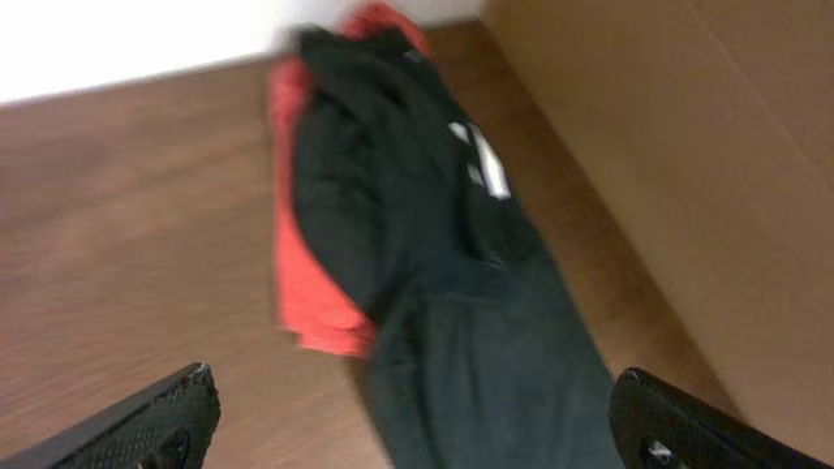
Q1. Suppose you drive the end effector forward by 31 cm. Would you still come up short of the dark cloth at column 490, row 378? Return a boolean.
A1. False

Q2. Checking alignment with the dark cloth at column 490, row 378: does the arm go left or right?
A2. Right.

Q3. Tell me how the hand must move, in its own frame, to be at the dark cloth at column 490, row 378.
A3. Right by 6.8 cm, then down by 20.4 cm, then forward by 21.9 cm.

